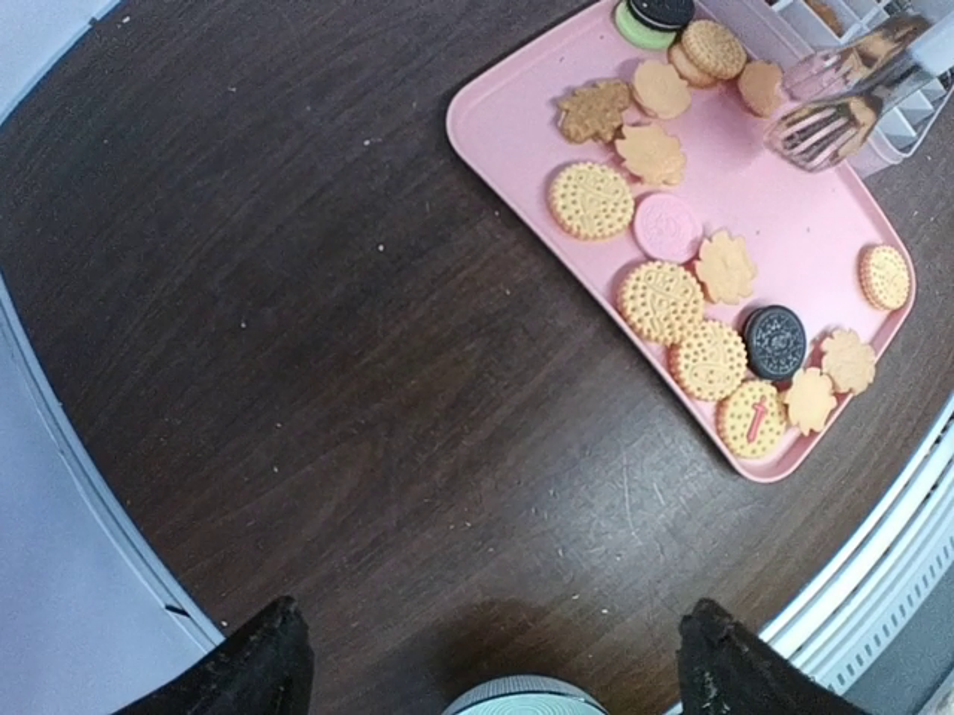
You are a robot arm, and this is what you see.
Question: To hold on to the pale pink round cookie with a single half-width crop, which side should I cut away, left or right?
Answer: Left

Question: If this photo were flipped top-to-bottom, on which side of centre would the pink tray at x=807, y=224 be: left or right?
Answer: Right

